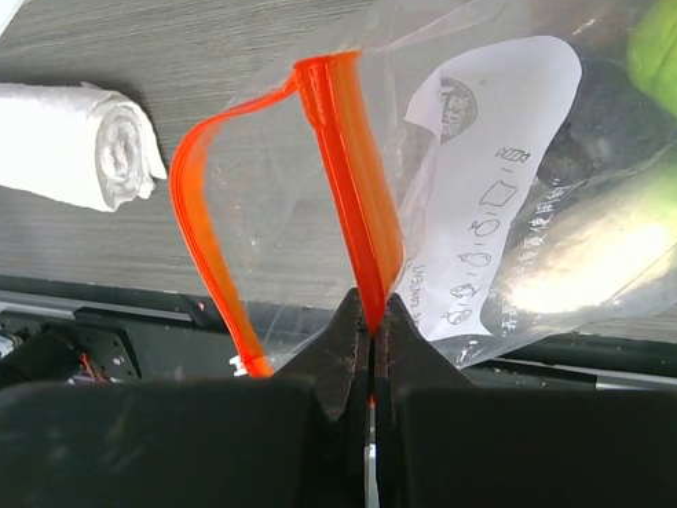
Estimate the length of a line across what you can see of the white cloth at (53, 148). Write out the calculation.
Physical size ≈ 7.9 cm
Edge pixels: (53, 199), (55, 87)
Size in the image = √((55 - 53)² + (199 - 87)²) = 112 px
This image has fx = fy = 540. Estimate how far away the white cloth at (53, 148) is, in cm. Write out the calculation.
Distance from the camera = focal length · physical size / size in the image = 540 · 7.9 / 112 = 38.1 cm
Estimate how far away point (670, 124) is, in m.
0.257
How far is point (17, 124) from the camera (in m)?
0.372
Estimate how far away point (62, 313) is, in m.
0.572
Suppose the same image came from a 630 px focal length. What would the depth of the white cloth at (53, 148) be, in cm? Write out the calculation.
Distance from the camera = focal length · physical size / size in the image = 630 · 7.9 / 112 = 44.4 cm
